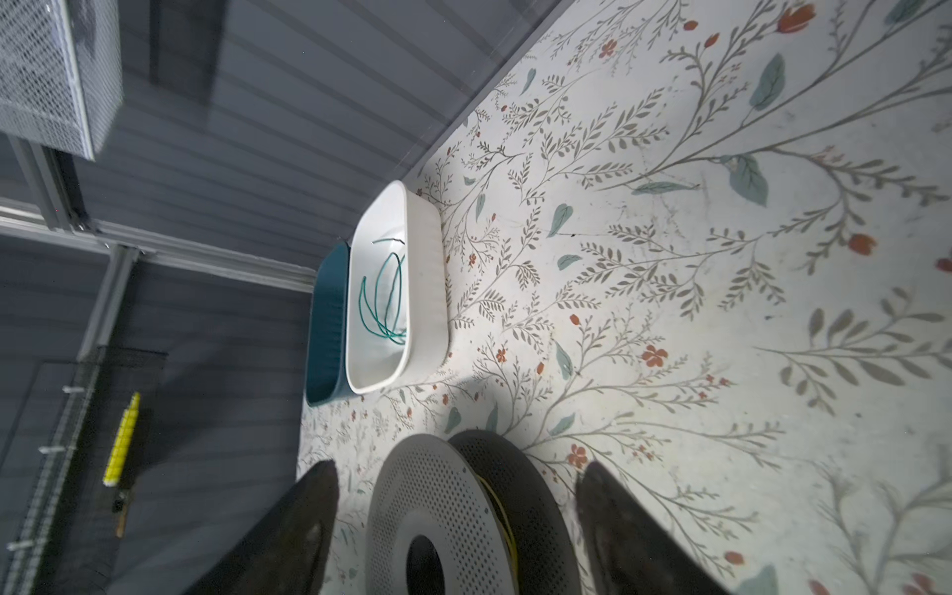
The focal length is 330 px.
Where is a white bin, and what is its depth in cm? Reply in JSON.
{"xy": [385, 362], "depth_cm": 47.5}
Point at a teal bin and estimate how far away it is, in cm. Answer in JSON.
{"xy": [325, 381], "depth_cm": 59.2}
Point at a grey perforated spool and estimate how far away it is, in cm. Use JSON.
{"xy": [431, 501], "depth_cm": 26.9}
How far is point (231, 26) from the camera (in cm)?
37.3
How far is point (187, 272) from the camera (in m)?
0.759
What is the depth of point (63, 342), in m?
0.604
